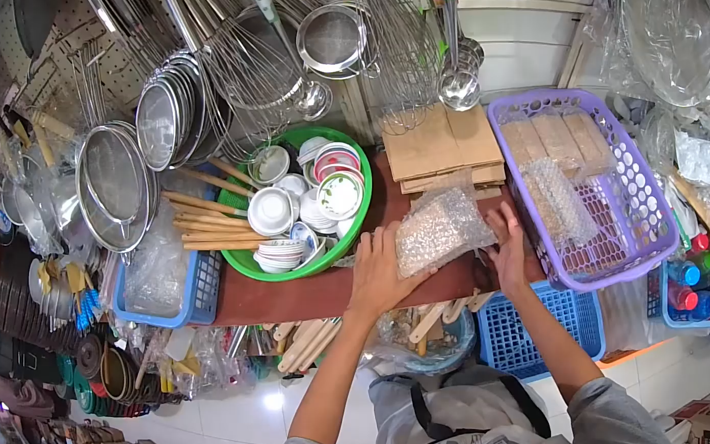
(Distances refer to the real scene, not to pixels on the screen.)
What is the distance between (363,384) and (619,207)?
1257 mm

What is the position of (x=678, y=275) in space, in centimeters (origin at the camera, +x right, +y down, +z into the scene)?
(75.5, 12.9, 43.4)

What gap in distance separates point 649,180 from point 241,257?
0.860 meters

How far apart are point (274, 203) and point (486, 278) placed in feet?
1.429

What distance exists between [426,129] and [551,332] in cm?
42.8

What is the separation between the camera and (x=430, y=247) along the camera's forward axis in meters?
0.464

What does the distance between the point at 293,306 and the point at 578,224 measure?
606 millimetres

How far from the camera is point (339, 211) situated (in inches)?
22.79

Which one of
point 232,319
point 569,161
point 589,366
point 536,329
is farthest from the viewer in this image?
point 232,319

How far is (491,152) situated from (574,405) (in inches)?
18.26

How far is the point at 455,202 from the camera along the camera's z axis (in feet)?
1.501

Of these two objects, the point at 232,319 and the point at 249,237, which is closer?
the point at 249,237

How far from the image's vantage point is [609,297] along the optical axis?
83.7 cm

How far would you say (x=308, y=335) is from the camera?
97.3cm

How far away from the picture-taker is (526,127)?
0.595m

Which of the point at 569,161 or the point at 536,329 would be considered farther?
the point at 569,161

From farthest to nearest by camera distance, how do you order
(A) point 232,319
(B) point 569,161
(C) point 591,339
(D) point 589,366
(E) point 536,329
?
(C) point 591,339 → (A) point 232,319 → (B) point 569,161 → (E) point 536,329 → (D) point 589,366

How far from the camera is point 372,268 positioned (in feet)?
1.551

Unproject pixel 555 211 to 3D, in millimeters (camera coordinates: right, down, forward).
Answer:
(364, -21, 490)

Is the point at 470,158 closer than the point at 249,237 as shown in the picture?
Yes

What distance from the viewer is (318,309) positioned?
0.658 m

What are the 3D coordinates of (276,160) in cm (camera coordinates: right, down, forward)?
(-17.9, -13.5, 67.9)

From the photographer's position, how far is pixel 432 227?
46.6 cm
